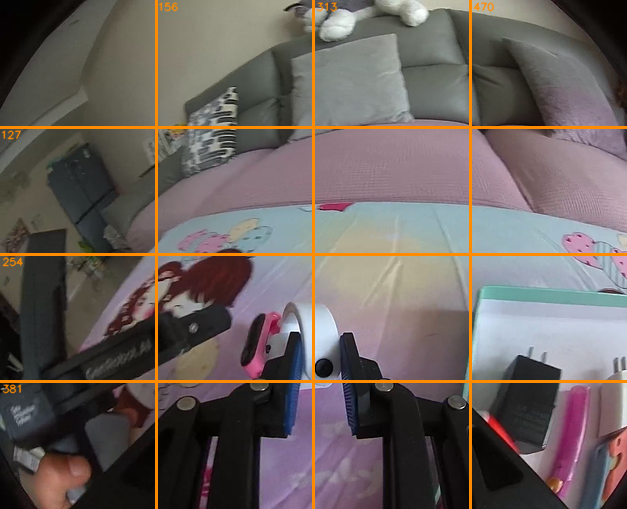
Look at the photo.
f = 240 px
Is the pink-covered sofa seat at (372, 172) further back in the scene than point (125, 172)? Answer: No
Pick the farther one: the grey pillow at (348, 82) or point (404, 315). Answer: grey pillow at (348, 82)
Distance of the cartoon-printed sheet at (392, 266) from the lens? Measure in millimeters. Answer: 214
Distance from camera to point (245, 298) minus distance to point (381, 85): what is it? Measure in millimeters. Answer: -282
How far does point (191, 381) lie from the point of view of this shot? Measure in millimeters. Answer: 198
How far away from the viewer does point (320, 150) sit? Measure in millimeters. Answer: 541
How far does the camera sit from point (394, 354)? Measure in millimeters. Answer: 159
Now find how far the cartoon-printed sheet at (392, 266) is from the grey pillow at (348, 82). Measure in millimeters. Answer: 686
